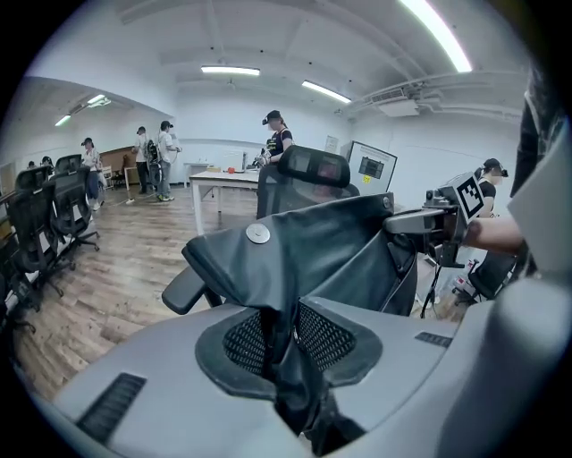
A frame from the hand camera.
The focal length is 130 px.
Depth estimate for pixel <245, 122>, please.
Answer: roughly 334 cm
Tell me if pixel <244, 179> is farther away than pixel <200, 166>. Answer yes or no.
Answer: no
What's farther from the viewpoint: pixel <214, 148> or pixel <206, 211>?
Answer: pixel <214, 148>
